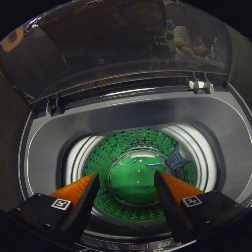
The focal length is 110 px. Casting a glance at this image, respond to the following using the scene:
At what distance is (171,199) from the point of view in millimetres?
74

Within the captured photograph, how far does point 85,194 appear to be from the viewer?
0.089 m

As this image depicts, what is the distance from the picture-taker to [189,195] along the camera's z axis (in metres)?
0.075

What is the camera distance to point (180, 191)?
0.284ft

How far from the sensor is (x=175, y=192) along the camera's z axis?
0.084 metres
